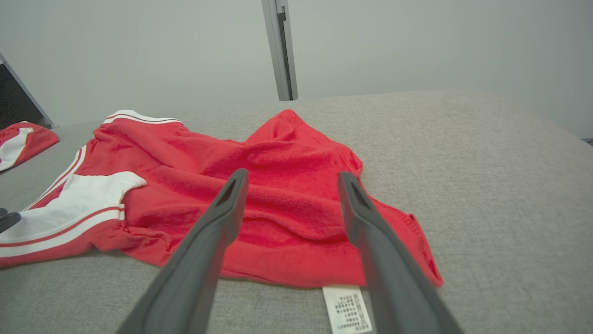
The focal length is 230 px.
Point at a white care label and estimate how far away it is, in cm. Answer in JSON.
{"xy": [347, 308], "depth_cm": 14.5}
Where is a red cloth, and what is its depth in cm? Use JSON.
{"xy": [278, 204], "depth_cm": 18.2}
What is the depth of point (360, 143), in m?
0.277
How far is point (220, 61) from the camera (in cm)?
67.5
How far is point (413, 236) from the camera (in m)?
0.159
